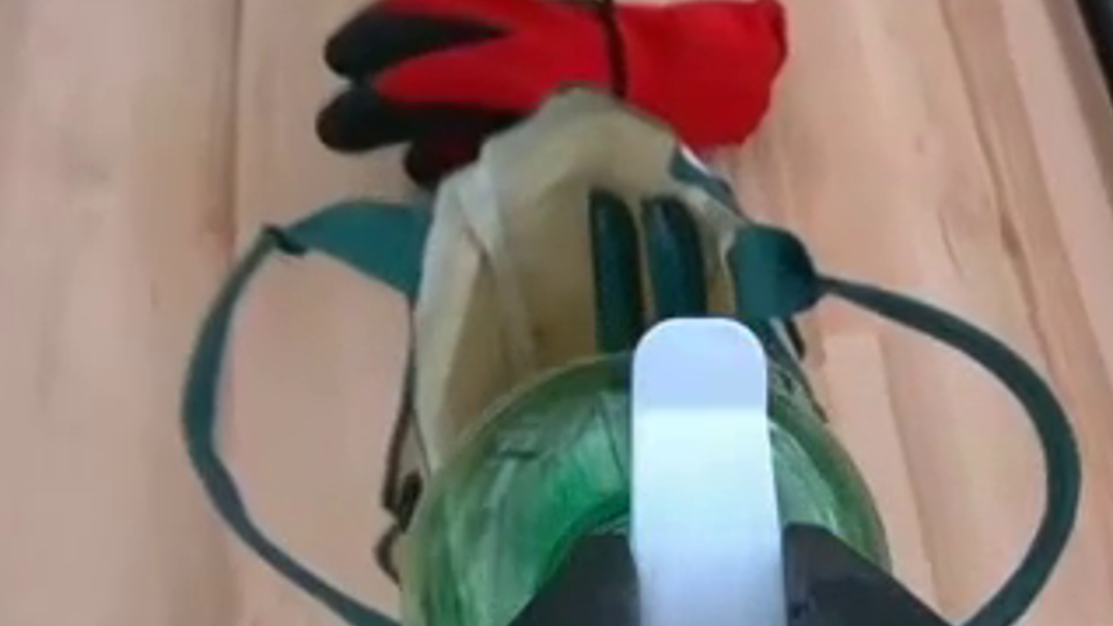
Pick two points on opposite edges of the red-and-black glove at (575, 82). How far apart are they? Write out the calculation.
Real size ≈ 16.7 cm
Edges: (351, 82), (771, 82)
Size in the image = 771 - 351 = 420 px
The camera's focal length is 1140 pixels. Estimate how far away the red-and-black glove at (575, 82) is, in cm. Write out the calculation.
Depth = focal length · real size / size in the image = 1140 · 16.7 / 420 = 45.3 cm
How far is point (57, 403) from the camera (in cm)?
43.0
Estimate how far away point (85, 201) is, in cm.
46.6
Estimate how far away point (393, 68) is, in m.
0.412
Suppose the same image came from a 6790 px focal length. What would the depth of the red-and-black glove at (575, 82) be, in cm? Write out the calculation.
Depth = focal length · real size / size in the image = 6790 · 16.7 / 420 = 270.0 cm
